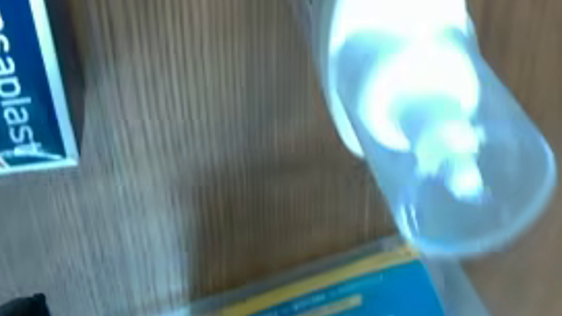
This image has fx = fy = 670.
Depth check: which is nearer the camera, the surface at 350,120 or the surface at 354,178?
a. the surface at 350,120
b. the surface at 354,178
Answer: a
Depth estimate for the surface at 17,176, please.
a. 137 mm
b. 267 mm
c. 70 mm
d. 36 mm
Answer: b
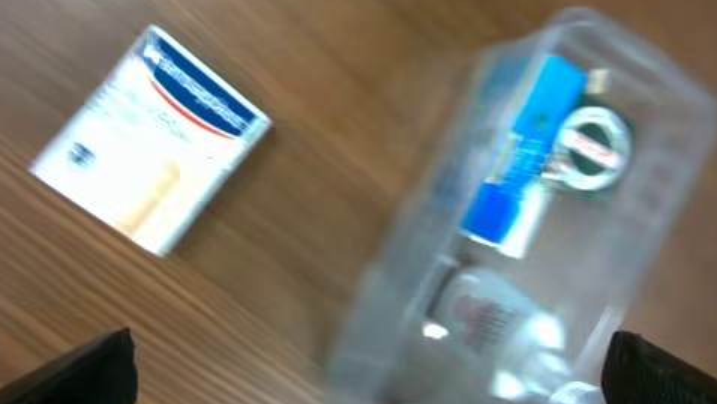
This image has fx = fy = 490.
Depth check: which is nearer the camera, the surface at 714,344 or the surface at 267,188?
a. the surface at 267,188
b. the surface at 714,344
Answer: a
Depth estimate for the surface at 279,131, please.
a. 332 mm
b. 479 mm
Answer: a
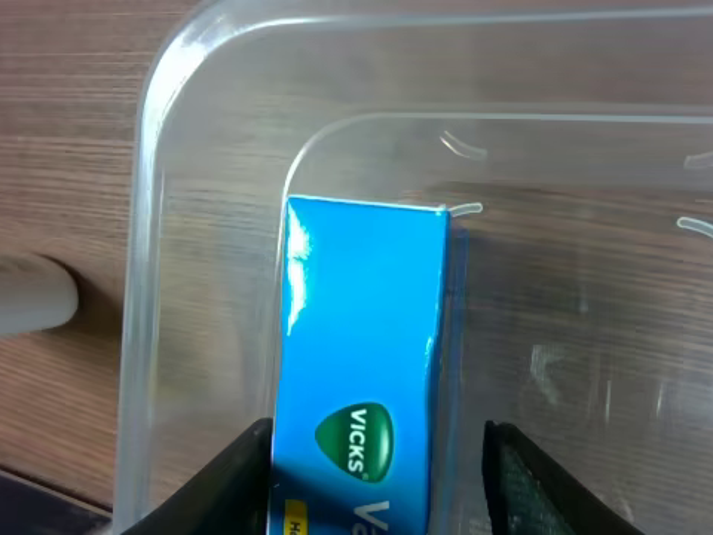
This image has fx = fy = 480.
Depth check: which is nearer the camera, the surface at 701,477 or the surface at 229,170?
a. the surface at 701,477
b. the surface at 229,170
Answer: a
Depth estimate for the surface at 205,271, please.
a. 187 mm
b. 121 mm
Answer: a
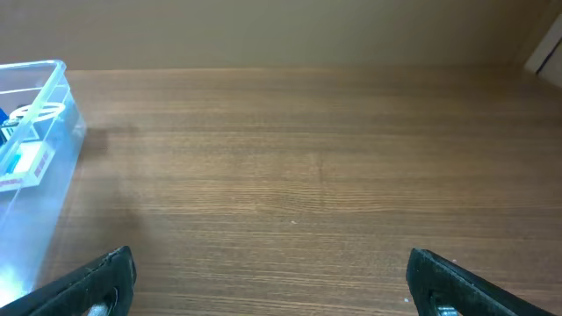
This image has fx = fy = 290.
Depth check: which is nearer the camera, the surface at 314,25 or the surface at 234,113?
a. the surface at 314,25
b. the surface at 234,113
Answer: b
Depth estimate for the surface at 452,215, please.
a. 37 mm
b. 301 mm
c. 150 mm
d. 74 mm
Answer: b
